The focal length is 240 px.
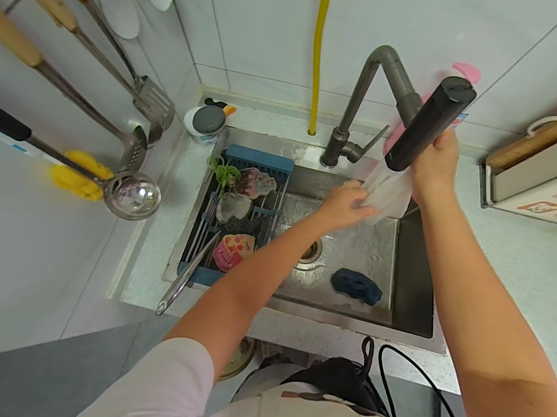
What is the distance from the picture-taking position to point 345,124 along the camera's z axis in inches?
20.68

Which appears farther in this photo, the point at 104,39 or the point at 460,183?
the point at 460,183

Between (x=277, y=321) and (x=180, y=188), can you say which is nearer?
(x=277, y=321)

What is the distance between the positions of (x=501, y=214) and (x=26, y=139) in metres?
0.967

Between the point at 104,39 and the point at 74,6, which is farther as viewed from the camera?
the point at 104,39

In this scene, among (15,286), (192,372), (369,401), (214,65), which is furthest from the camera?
(214,65)

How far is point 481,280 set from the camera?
10.76 inches

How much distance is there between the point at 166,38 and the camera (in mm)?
513

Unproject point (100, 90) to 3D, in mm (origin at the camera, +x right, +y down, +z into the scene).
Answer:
(-310, -206, 417)

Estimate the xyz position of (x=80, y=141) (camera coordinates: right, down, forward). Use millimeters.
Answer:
(-340, -115, 412)

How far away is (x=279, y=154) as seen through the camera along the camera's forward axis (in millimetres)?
682

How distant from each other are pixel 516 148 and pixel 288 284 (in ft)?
2.250

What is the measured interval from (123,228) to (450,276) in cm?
59.2

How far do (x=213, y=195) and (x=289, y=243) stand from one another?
0.347 meters

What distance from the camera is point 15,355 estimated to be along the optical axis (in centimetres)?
35.2

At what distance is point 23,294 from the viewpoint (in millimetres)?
352

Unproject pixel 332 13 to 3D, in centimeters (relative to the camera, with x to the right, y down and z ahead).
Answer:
(10.3, -37.6, 46.1)

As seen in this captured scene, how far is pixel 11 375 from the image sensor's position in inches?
14.13

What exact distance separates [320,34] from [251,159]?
342 mm

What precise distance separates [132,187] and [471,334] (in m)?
0.525

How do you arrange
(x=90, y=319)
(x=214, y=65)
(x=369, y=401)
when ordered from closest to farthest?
(x=369, y=401)
(x=90, y=319)
(x=214, y=65)

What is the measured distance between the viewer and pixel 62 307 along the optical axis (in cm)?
41.2

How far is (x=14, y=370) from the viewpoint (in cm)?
36.0
